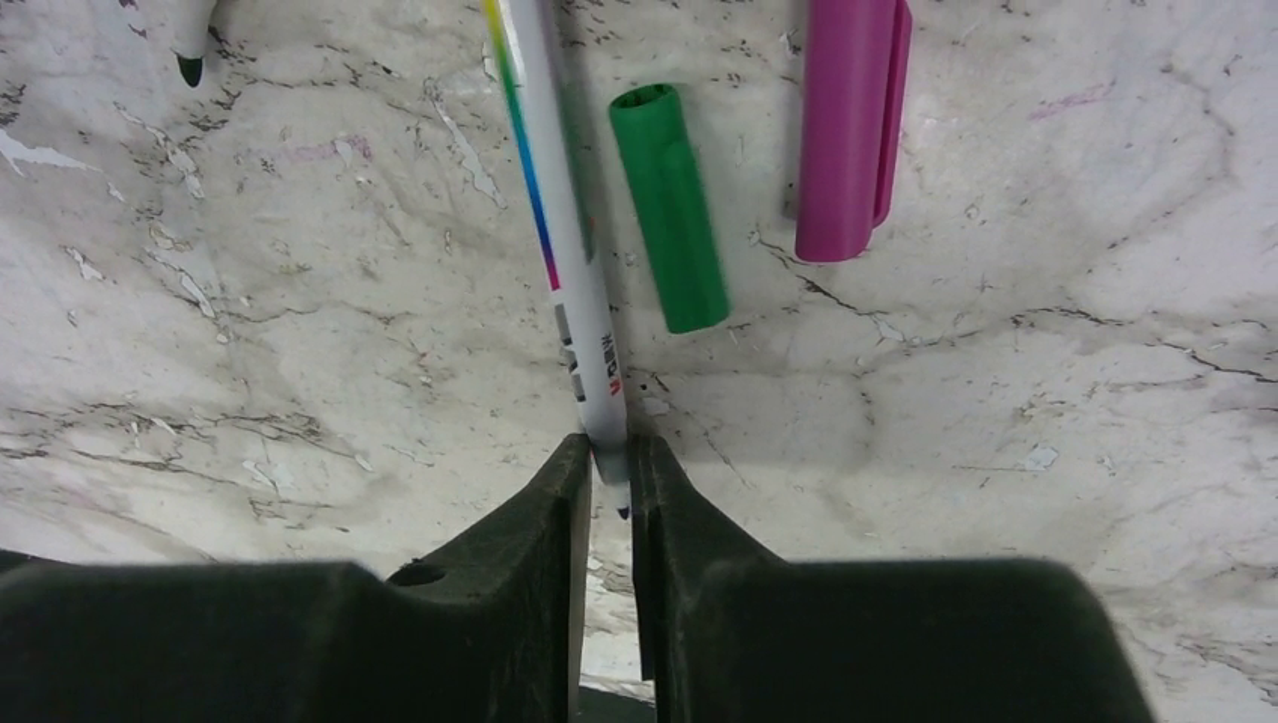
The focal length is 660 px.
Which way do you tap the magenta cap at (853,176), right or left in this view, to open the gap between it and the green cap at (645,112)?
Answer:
right
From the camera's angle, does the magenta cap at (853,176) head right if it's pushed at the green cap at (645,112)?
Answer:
no
